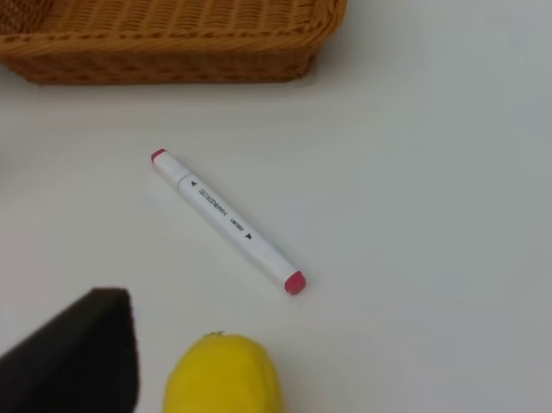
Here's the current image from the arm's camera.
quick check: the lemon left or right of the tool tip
Left
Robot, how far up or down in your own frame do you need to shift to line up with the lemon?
159 mm down
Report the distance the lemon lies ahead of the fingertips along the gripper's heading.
About 169 mm
